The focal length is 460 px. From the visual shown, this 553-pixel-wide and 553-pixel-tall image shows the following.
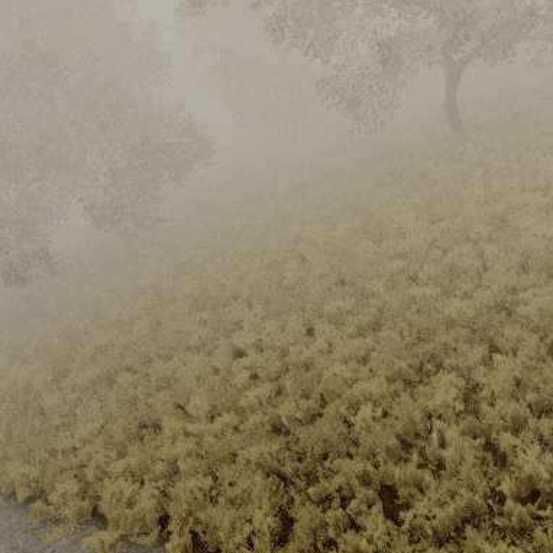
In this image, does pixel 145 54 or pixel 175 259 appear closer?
pixel 175 259

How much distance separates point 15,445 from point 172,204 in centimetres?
2392

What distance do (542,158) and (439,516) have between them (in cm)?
1125

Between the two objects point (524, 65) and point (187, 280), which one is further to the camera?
point (524, 65)

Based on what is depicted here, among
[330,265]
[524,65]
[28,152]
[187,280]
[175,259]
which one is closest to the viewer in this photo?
[330,265]

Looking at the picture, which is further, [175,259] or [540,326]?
[175,259]

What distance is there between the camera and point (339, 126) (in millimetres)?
31954

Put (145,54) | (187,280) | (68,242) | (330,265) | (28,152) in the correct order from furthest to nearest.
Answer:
(68,242), (145,54), (28,152), (187,280), (330,265)

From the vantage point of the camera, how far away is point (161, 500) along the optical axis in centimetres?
653

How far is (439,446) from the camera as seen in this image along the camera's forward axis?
19.2 feet

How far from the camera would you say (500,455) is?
17.8 ft

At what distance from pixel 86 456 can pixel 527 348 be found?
7.30 m

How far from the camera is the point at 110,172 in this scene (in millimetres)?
26977

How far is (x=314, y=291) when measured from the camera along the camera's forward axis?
992cm

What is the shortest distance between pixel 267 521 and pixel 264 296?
700 centimetres

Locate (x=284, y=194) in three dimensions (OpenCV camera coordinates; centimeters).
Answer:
(29, -342, 2101)

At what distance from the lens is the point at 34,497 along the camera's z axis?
25.7ft

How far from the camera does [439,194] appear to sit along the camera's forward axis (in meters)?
12.9

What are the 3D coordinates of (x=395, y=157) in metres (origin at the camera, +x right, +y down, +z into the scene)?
(4.48, -4.37, 18.68)

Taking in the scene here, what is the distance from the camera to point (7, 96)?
2038cm

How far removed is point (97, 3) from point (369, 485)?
2561 centimetres

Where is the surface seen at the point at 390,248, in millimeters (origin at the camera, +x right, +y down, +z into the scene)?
(2677, -592, 11378)

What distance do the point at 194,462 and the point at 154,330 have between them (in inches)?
268
